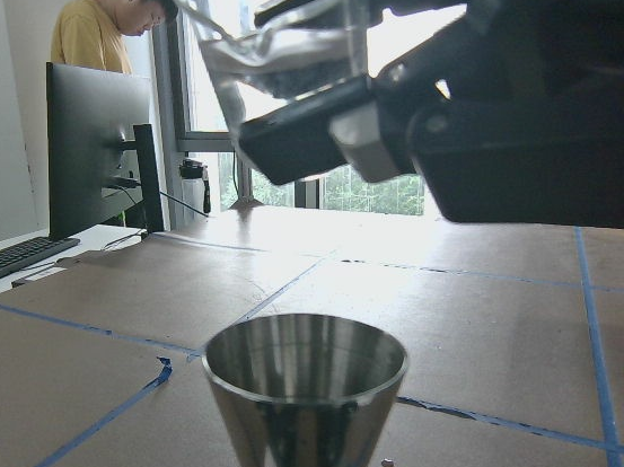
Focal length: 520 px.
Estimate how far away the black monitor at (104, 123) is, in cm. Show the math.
Physical size ~ 31.0 cm
Endpoints: (103, 71), (106, 219)
Size in pixels = sqrt((106 - 103)**2 + (219 - 71)**2) = 148 px
Depth = focal length * physical size / size in pixels = 520 * 31.0 / 148 = 108.9 cm
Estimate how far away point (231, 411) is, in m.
0.19
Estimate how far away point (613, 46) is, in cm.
10.8
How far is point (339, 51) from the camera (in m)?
0.15
